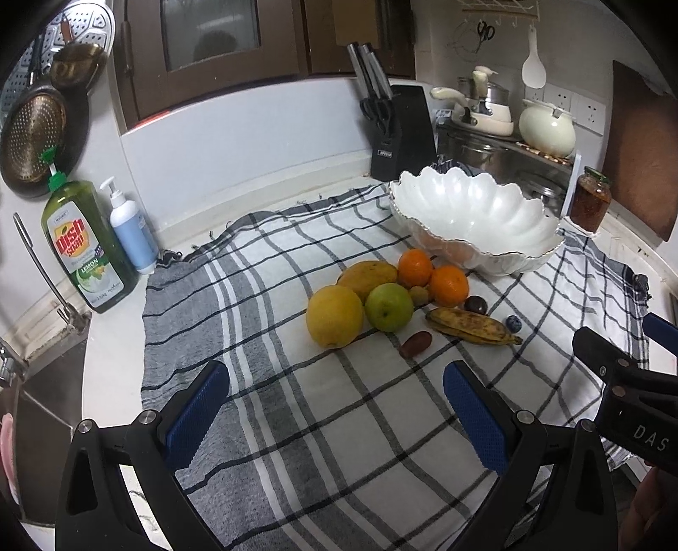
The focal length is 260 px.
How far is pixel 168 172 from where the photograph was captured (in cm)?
37.3

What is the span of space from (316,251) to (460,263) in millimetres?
200

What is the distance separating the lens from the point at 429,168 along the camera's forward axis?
43.2 cm

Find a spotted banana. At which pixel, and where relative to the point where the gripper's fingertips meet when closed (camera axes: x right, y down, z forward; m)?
[470,326], offset (0.133, 0.003, 0.101)

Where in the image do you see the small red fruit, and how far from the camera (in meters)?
[416, 343], 0.235 meters

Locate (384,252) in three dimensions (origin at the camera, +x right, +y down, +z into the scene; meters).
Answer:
(0.070, -0.051, 0.365)

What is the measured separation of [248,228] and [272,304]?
196 mm

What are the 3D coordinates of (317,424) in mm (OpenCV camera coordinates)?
(-16, 116, 200)

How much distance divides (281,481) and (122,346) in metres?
0.29

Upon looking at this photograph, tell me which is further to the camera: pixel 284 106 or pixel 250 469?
pixel 284 106

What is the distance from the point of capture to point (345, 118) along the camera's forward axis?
0.50 m

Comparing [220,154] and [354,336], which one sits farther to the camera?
[220,154]

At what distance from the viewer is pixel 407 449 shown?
0.579 ft

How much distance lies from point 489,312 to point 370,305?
0.15 m

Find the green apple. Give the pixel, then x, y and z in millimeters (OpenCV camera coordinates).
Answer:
(389,306), at (50, 17, 242)

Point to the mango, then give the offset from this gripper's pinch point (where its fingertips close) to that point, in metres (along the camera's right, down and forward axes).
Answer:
(368, 277), offset (0.035, -0.046, 0.148)

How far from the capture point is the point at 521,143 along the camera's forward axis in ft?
1.46

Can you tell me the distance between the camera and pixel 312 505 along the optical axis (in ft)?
0.48

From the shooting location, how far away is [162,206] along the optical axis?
0.40m

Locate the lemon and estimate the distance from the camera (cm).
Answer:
(334,315), 22.7 cm

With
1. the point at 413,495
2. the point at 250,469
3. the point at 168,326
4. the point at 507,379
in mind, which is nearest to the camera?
the point at 413,495

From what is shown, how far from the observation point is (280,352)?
0.26 meters
